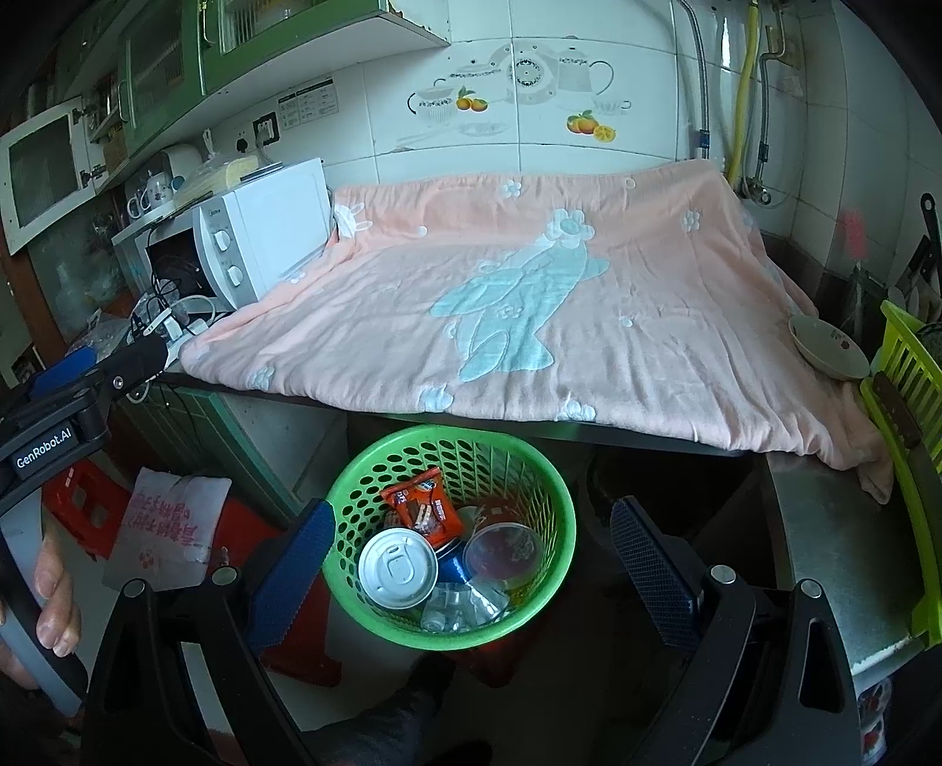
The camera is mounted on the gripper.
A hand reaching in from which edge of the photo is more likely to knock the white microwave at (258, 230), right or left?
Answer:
left
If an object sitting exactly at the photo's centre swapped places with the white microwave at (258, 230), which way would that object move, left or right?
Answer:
left
